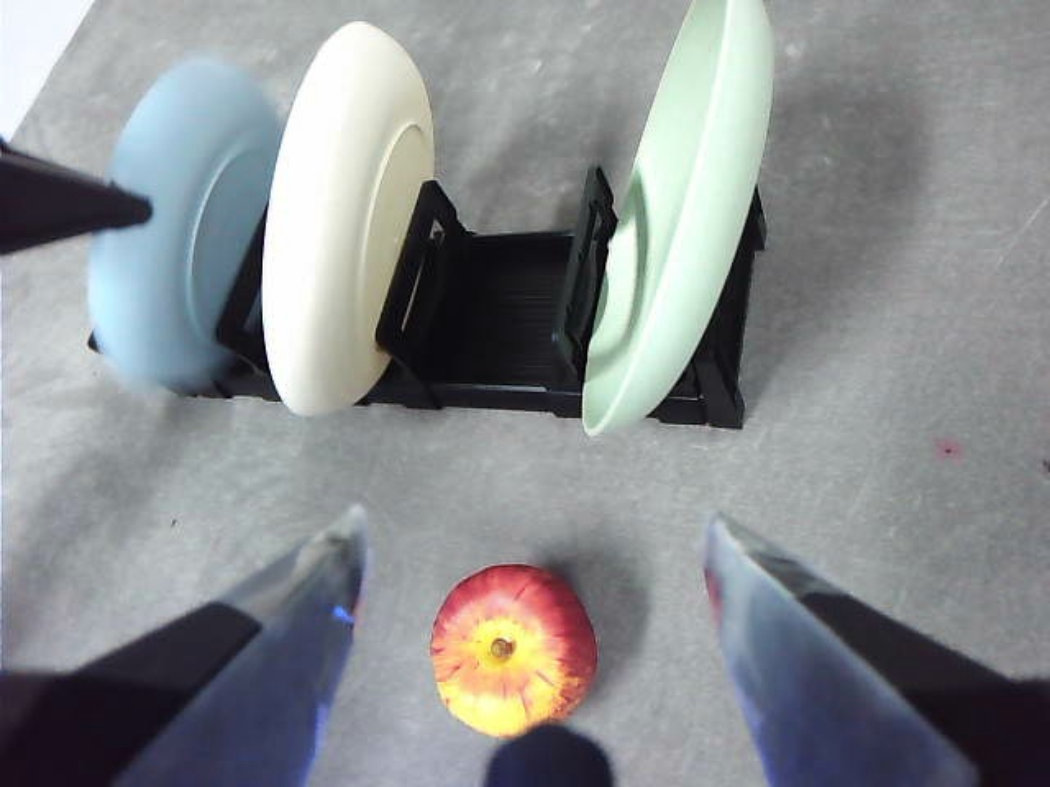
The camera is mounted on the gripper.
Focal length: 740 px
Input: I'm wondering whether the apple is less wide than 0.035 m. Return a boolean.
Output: False
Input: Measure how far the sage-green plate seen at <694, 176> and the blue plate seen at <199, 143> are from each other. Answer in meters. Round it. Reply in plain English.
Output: Just about 0.28 m.
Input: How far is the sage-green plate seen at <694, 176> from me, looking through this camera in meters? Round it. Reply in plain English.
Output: 0.23 m, roughly.
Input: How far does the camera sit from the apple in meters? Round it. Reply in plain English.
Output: About 0.31 m.
